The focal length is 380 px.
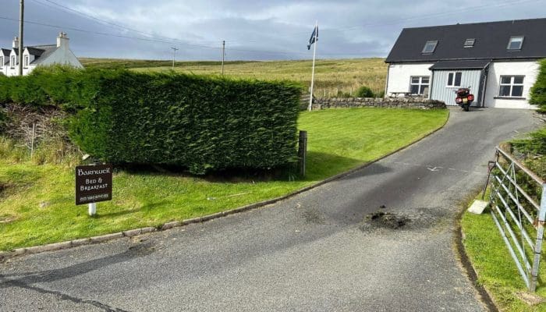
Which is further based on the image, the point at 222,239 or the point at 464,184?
the point at 464,184

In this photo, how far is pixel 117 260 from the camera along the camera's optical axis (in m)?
6.27

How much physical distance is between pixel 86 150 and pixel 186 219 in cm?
417

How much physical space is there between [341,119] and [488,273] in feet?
62.4

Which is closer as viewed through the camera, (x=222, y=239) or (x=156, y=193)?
(x=222, y=239)

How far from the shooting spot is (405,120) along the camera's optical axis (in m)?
22.5

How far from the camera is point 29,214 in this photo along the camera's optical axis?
8.38m

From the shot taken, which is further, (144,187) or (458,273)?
(144,187)

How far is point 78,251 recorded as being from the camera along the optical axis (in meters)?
6.68

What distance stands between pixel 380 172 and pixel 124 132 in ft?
26.1

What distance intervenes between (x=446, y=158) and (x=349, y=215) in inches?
300

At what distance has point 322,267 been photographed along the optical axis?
607 centimetres

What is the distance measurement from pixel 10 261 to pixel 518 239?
900 cm

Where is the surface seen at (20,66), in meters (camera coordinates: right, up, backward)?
(-17.80, 6.30, -27.02)

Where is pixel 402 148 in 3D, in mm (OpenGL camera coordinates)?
(5462, 314, -16203)

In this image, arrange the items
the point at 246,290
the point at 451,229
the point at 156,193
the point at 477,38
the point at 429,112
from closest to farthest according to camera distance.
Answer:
the point at 246,290 < the point at 451,229 < the point at 156,193 < the point at 429,112 < the point at 477,38

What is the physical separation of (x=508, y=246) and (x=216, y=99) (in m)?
7.36

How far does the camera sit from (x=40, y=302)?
4.92m

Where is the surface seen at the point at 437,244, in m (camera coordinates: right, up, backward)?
(3.05, -1.64, -7.11)

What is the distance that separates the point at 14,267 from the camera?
6.00 metres

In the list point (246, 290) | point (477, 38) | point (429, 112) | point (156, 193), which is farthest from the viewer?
point (477, 38)

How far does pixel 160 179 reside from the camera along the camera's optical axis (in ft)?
34.1

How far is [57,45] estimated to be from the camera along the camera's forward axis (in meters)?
48.2
